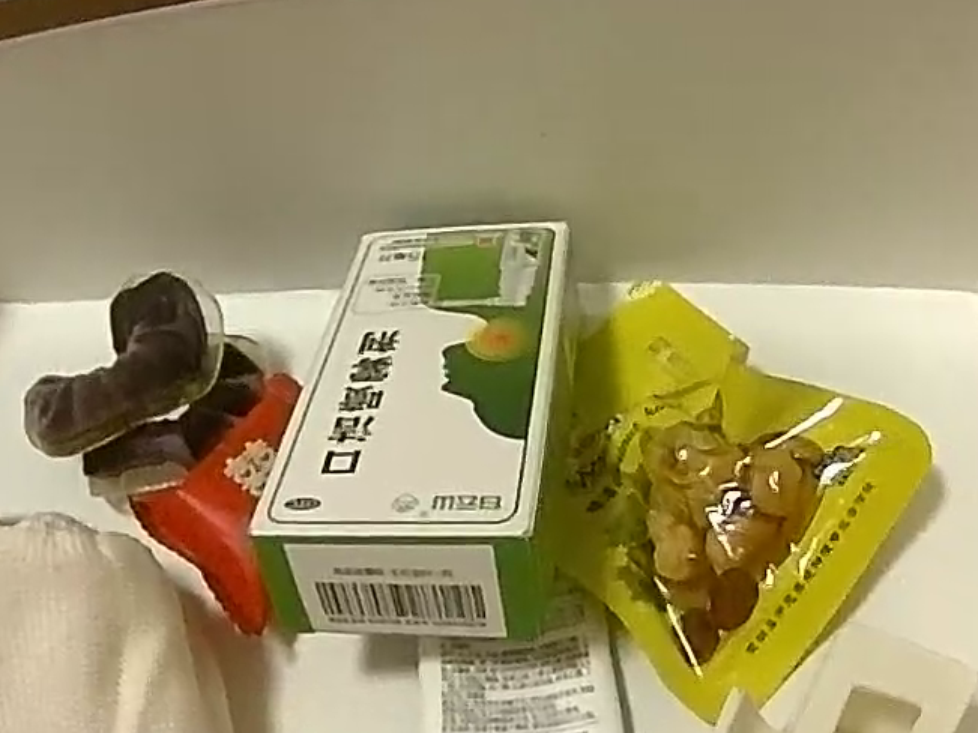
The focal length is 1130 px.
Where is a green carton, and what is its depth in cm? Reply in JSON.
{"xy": [422, 433], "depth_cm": 23.1}
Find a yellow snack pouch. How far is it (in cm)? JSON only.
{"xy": [738, 493], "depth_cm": 23.5}
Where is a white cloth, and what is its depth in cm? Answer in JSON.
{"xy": [47, 658], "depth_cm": 23.0}
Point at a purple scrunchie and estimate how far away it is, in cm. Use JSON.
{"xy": [137, 373], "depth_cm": 28.4}
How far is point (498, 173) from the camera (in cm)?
27.9
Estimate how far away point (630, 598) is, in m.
0.237
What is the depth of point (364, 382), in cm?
24.7
